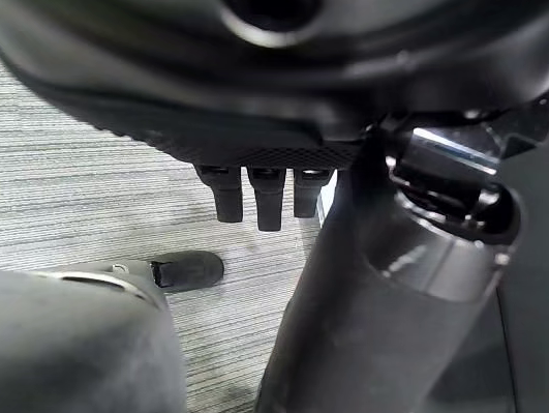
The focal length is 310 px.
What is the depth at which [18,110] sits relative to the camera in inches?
21.00

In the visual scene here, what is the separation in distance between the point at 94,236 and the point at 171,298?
0.533 feet

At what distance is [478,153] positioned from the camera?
7.0 cm

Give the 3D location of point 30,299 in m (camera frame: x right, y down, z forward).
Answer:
(-0.099, 0.038, 0.134)

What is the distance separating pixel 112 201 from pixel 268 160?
547 mm

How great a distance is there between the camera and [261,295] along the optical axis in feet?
2.045

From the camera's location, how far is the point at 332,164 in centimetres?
8.4

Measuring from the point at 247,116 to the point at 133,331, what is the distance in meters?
0.128

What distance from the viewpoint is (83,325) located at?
130mm

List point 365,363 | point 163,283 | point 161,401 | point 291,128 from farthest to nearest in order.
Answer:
1. point 163,283
2. point 161,401
3. point 365,363
4. point 291,128

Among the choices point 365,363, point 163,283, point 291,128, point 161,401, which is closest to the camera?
point 291,128

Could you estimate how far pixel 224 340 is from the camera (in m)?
0.590

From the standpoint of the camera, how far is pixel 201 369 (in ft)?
1.865

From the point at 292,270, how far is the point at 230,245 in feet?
0.466

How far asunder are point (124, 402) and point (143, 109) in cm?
11.5

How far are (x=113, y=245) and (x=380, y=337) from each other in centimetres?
55.8

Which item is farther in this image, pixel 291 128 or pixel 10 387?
pixel 10 387

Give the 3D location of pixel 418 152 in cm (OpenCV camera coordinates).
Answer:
(3.4, -1.3, 7.2)

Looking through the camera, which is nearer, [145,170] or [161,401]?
[161,401]

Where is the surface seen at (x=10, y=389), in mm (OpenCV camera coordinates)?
(-74, 52, 91)

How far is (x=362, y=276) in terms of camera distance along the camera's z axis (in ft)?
0.257

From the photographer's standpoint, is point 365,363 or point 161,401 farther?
point 161,401

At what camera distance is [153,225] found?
575 mm
